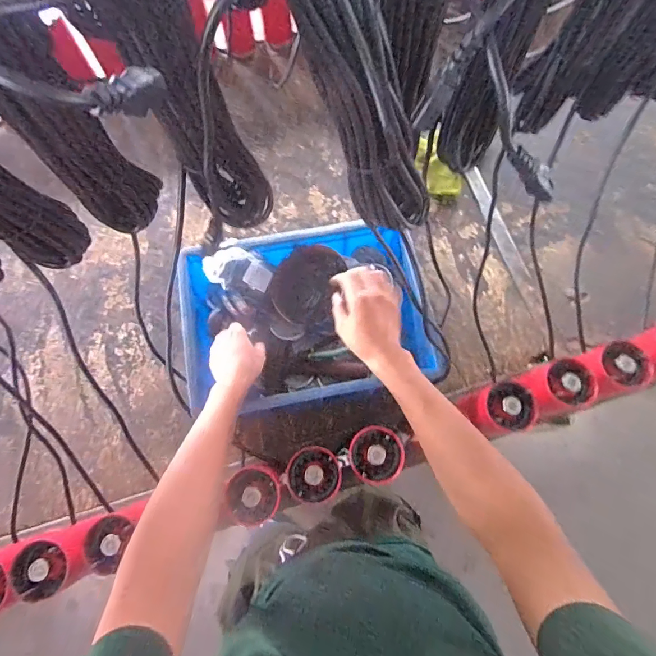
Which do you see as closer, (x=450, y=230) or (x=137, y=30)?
(x=137, y=30)

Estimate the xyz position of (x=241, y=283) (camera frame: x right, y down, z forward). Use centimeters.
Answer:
(-14.9, -7.6, 68.9)

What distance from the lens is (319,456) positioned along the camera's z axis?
60.0 cm

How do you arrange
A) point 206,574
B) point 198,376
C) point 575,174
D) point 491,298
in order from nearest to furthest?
point 198,376 < point 491,298 < point 575,174 < point 206,574

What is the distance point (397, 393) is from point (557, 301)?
51.5 cm

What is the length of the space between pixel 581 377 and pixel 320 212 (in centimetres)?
58.9

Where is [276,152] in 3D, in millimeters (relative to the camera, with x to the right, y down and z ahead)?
(-121, -409, 931)

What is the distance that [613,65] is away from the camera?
46.3 cm

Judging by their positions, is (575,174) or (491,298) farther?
(575,174)

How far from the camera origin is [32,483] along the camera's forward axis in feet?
2.33

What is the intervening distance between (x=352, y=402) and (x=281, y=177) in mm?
532

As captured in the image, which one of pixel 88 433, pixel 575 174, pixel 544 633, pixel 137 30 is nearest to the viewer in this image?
pixel 137 30

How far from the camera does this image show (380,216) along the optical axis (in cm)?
44.3

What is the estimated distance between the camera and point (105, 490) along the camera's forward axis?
2.345ft

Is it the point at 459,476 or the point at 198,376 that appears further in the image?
the point at 198,376

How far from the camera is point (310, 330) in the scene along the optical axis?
2.407 feet

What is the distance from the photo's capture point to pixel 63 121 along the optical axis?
0.32 metres

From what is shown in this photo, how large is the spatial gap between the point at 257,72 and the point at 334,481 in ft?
3.21

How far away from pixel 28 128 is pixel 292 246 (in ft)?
1.46

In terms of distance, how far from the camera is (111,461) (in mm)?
732

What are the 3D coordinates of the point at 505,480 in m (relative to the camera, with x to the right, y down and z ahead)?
(0.186, 0.159, 0.420)

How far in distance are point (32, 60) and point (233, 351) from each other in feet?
1.48

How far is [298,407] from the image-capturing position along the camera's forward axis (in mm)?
754
